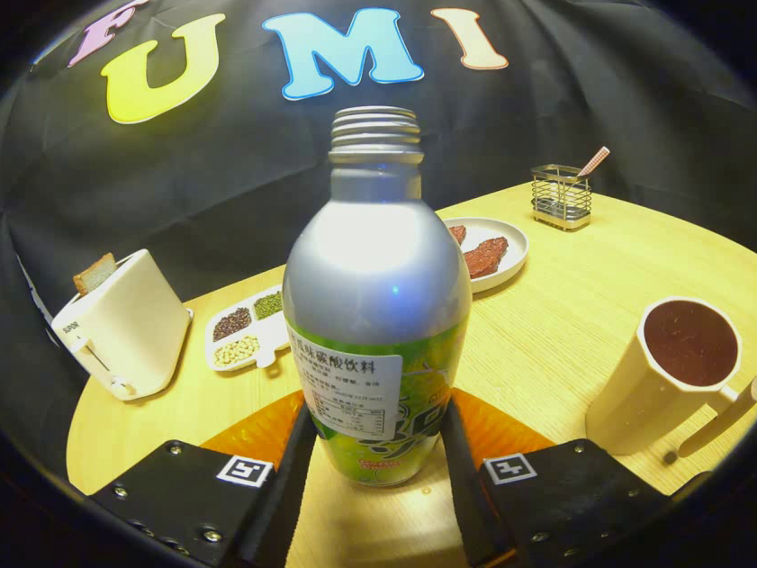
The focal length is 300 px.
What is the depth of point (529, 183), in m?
0.722
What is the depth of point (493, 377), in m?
0.217
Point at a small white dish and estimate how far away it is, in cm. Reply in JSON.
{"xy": [484, 229], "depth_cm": 44.7}
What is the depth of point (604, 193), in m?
0.708
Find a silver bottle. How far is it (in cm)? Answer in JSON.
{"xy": [376, 283], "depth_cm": 7.5}
